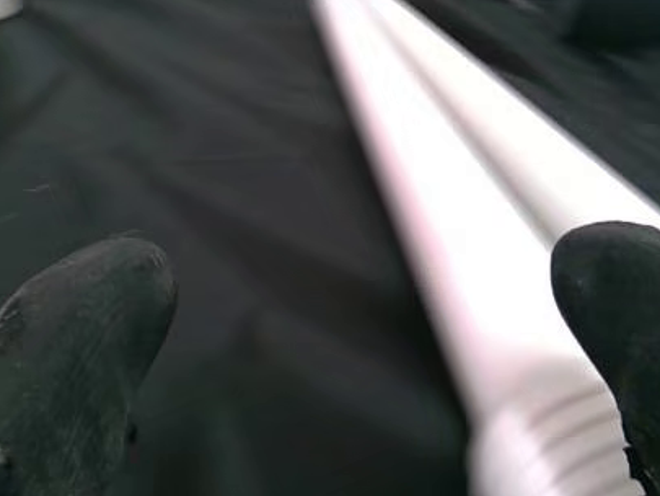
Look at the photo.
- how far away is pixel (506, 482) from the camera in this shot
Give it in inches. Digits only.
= 4.9
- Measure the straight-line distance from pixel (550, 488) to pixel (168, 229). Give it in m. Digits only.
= 0.154
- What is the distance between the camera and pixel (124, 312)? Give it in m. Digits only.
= 0.081
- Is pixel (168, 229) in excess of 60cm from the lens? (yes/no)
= No
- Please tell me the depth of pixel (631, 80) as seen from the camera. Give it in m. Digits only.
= 0.395
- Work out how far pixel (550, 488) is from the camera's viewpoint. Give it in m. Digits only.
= 0.111
